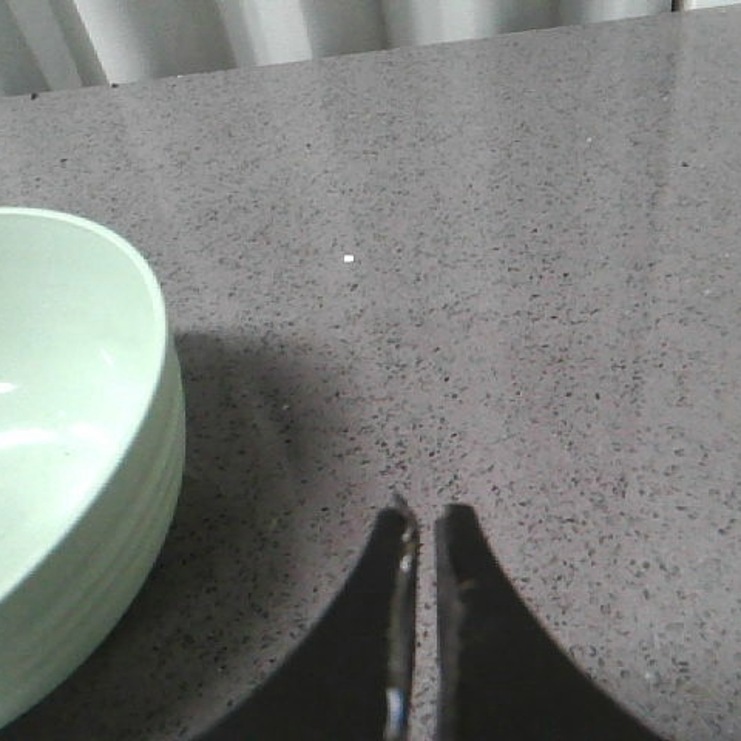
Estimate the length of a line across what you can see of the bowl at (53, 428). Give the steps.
Real size ≈ 15.5 cm
Edge pixels: (51, 212), (51, 687)
Apparent size = 687 - 212 = 475 px
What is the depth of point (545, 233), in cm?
38.4
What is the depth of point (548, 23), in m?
0.567
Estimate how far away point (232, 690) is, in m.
0.240
